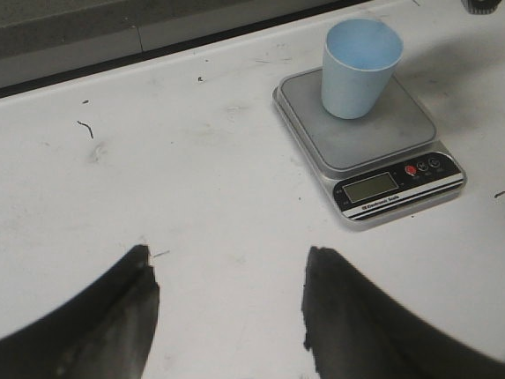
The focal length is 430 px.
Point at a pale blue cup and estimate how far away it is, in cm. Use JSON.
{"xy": [362, 48], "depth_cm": 45.8}
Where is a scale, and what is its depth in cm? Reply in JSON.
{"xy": [380, 164], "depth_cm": 45.4}
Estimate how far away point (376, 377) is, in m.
0.08
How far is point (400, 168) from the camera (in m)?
0.46
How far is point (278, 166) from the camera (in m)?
0.49
